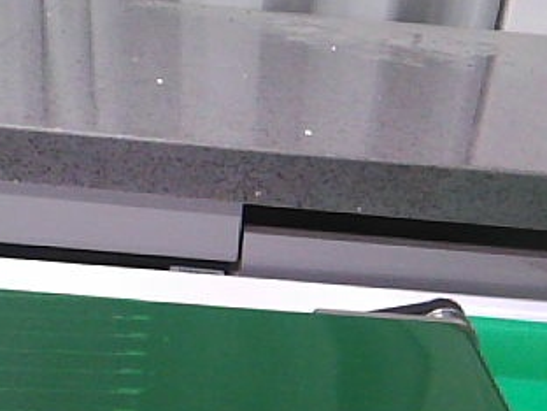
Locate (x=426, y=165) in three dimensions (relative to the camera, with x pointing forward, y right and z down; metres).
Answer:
(0.572, 0.099, -0.025)

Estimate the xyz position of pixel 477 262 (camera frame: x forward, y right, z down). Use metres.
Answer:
(0.613, 0.142, 0.040)

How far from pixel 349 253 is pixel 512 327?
0.442 feet

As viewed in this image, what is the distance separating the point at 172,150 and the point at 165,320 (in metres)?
0.191

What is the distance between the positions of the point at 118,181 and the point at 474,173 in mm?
232

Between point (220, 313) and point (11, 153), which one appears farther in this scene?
point (11, 153)

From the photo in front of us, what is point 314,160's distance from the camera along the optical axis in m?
0.567

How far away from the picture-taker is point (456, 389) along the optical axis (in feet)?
1.210

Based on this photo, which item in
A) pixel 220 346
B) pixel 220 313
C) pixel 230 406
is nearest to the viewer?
pixel 230 406

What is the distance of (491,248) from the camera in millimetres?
613

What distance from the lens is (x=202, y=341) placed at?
37.7 centimetres

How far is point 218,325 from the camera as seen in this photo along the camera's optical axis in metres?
0.392

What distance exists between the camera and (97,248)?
23.34 inches

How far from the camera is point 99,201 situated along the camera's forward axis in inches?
22.80

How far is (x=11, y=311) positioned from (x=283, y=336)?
124 millimetres

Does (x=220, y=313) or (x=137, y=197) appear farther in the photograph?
(x=137, y=197)

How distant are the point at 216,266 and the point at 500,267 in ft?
0.652

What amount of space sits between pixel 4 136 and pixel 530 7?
0.801 meters

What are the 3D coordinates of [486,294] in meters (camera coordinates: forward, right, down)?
(0.622, 0.151, 0.063)

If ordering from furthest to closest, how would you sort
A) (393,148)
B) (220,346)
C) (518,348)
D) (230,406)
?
(393,148), (518,348), (220,346), (230,406)

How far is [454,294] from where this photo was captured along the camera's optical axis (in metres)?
0.611

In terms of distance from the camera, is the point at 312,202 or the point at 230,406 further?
the point at 312,202

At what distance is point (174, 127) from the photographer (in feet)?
1.927
